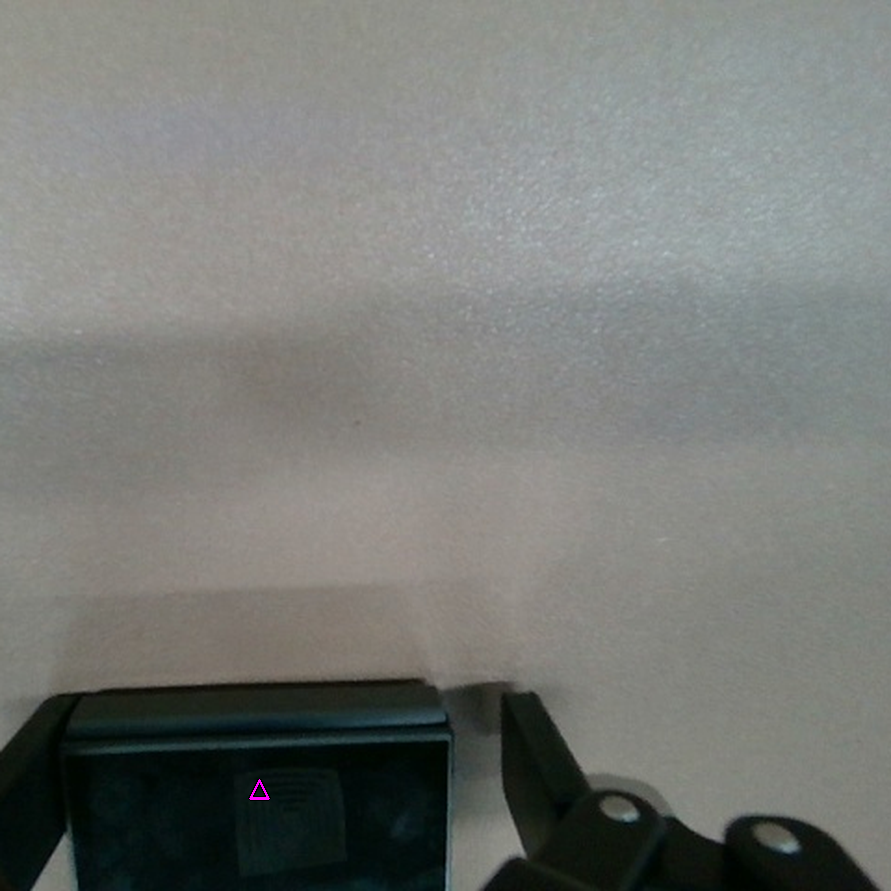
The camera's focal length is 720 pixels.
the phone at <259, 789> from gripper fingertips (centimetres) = 3.5
